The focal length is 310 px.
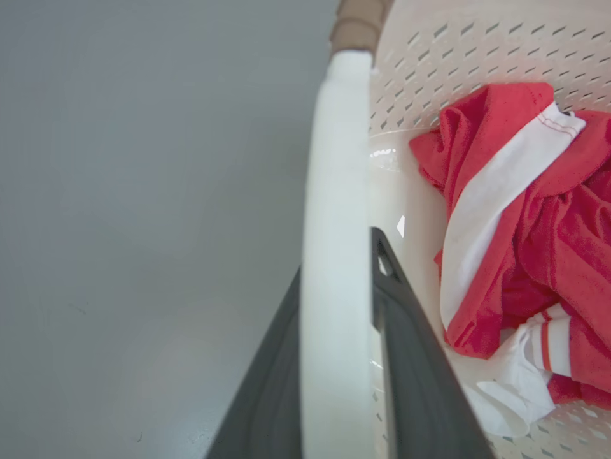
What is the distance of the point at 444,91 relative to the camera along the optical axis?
0.161 m

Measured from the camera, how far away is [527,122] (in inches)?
5.97

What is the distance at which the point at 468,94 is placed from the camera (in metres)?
0.163

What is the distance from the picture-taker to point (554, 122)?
15.1 cm

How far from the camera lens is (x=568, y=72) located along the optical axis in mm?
146

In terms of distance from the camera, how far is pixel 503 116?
150 mm

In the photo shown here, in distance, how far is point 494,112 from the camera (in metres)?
0.150
